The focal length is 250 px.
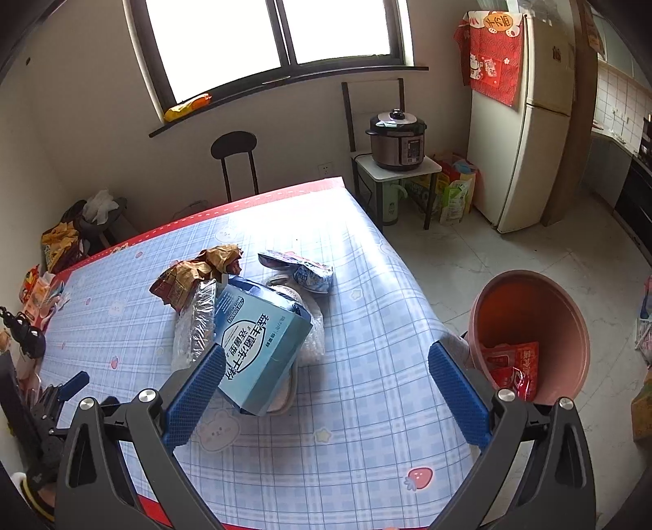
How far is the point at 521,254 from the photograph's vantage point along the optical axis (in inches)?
47.22

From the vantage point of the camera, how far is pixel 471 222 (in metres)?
1.44

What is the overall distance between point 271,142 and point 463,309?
1318 mm

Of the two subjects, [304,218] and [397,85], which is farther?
[397,85]

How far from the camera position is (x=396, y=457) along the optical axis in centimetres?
19.6

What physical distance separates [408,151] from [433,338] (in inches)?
40.73

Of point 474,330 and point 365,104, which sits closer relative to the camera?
point 474,330

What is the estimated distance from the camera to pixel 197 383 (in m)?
0.08

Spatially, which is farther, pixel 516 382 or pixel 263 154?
pixel 263 154

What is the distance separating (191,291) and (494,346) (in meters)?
0.57

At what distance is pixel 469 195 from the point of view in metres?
1.36

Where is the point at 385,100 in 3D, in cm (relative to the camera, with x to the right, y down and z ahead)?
(35.0, -98.1, 116.3)

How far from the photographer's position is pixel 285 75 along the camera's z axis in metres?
1.05

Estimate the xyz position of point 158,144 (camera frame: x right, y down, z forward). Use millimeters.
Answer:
(-896, -687, 1004)

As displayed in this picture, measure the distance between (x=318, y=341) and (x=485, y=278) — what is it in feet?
4.06

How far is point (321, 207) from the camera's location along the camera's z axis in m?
0.51

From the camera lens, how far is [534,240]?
124.4 cm
